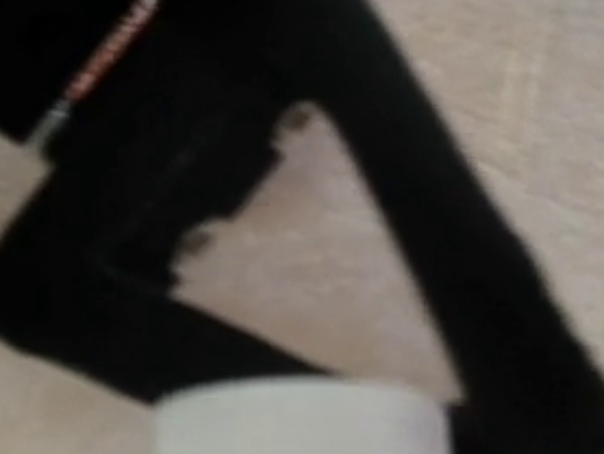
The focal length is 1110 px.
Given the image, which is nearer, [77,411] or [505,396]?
[505,396]

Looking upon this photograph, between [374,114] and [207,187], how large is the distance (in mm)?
28

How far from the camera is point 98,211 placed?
0.440 feet

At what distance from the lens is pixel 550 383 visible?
0.101 metres

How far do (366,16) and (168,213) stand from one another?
0.035m

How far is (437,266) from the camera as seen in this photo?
0.109 meters

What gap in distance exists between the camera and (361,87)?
0.398 ft

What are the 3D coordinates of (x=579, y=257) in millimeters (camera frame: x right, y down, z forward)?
(126, 14, 498)

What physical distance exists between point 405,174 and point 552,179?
452 millimetres

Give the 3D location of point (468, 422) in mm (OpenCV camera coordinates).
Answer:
(16, 18, 104)

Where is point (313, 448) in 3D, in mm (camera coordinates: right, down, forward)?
(1, 16, 82)

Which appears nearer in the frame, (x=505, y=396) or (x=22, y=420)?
(x=505, y=396)

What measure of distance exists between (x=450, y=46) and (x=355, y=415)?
611 millimetres

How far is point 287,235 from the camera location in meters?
0.500

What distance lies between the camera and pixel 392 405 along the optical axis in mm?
86

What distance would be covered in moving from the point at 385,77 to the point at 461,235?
0.85 inches

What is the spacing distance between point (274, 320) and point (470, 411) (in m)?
0.350

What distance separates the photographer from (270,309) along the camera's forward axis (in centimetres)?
45.7

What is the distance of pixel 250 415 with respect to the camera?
0.083 metres

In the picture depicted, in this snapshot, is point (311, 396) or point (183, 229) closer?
point (311, 396)

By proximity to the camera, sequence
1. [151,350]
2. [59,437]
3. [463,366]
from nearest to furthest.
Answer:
[463,366]
[151,350]
[59,437]

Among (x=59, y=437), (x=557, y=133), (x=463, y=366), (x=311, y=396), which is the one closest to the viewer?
(x=311, y=396)

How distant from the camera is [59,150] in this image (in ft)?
0.460
